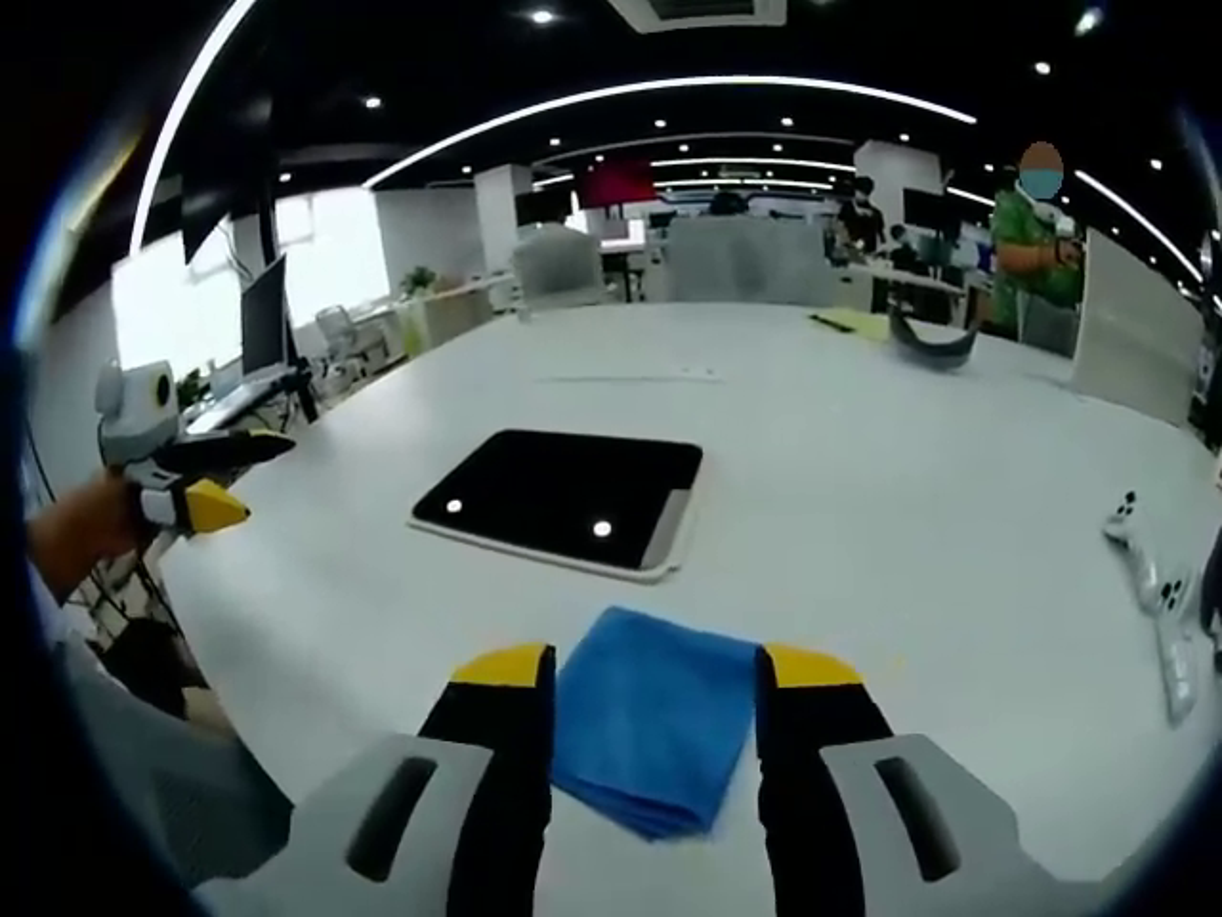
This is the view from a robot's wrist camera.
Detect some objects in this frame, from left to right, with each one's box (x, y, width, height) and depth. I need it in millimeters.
- gray office chair: [315, 306, 75, 67], 3202 mm
- green potted plant: [401, 266, 36, 32], 3431 mm
- black tablet: [412, 430, 291, 149], 310 mm
- black computer monitor: [516, 189, 55, 38], 3267 mm
- blue cloth: [552, 608, 204, 233], 154 mm
- gray office chair: [666, 216, 168, 90], 1013 mm
- yellow notepad: [815, 308, 75, 34], 735 mm
- black curved headband: [888, 308, 90, 63], 509 mm

